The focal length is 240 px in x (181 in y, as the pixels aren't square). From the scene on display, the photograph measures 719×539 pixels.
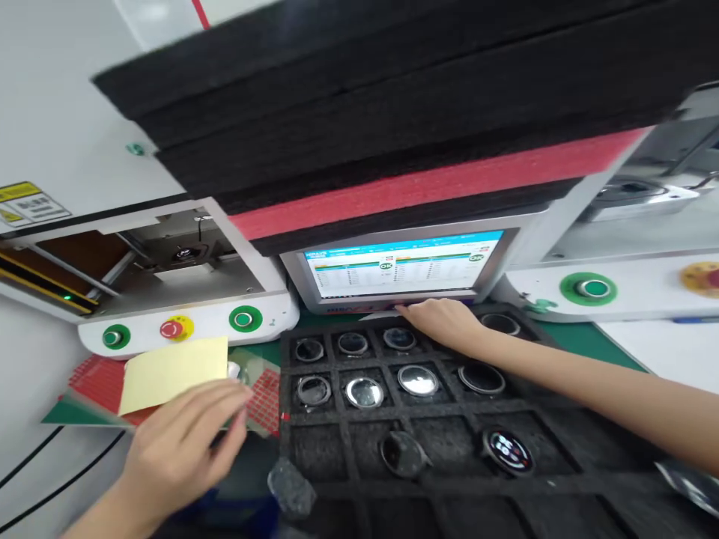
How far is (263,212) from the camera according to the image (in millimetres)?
198

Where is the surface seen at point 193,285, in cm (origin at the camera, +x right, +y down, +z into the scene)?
(-32.1, 4.3, 40.3)

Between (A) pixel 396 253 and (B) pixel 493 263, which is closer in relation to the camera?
(A) pixel 396 253

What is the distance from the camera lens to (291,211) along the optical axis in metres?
0.204

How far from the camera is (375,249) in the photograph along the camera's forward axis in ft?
0.995

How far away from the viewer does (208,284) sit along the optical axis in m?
0.408

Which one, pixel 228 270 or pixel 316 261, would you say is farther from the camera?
pixel 228 270

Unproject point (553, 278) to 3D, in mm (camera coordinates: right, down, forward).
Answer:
(253, 17, 409)

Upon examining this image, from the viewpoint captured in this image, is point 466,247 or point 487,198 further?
point 466,247

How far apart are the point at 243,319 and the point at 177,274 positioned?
20.6cm

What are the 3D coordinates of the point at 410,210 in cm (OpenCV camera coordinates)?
(4.4, -7.4, 24.7)

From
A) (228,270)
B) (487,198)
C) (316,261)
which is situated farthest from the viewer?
(228,270)

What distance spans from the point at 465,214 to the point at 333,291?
0.208 m

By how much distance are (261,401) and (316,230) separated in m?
0.329

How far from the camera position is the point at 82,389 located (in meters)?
0.315

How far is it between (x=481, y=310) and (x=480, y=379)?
0.434 ft

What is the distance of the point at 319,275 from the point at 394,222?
0.138 m

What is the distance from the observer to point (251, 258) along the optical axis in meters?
0.303

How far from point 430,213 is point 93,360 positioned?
0.684 meters

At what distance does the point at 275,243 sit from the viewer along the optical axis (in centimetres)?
24.2

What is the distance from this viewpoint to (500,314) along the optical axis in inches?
16.67

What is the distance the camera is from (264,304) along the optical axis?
0.378 m

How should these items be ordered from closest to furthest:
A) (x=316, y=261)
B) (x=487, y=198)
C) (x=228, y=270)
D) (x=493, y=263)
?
(x=487, y=198), (x=316, y=261), (x=493, y=263), (x=228, y=270)
